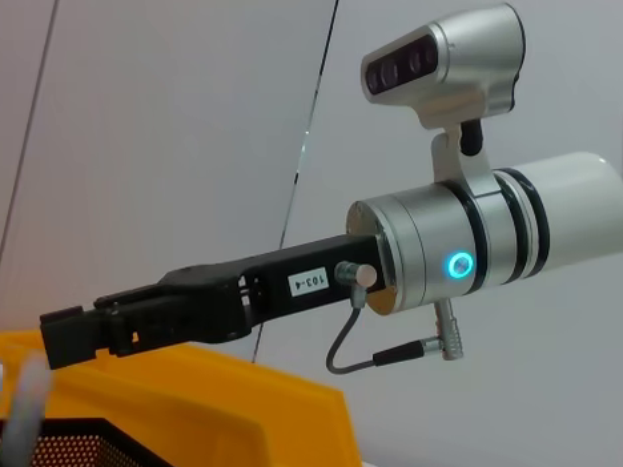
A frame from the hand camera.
> At what distance from the camera does point (105, 363) appear (meters)?
0.582
> Between point (192, 433) and point (105, 363), how far is it (meters)?
0.178
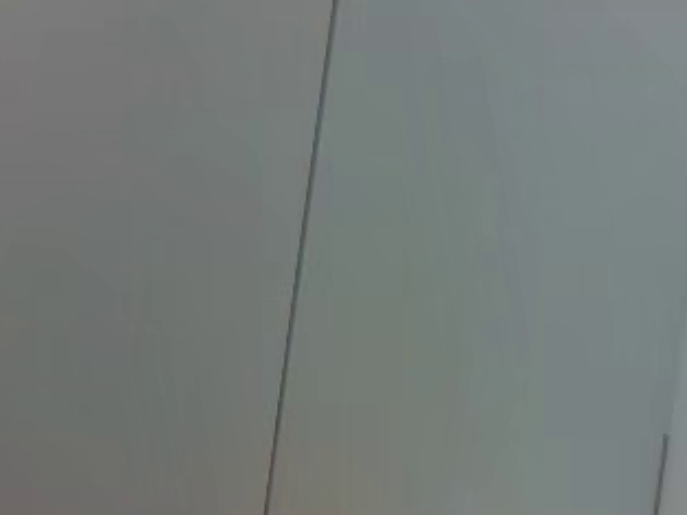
> At what distance from the camera does point (311, 450) appear (meters)?
0.565
> Between point (135, 185) and point (311, 450), how far is it (meters)?
0.157
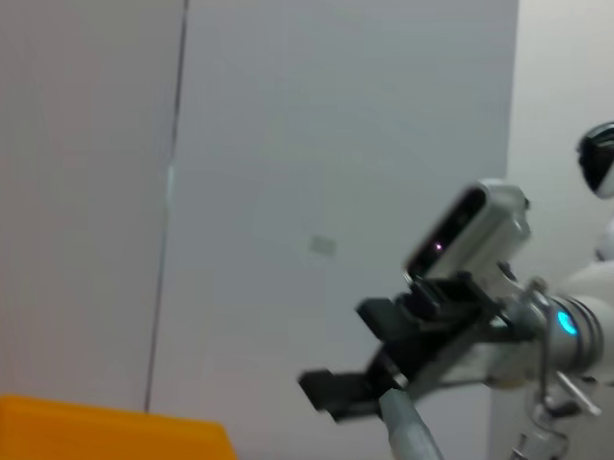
> At what distance from the camera does the trash can at (68, 445) appear (meters)?
0.534
> Between point (562, 198) and the trash can at (68, 445), how far is it (meters)?
2.157
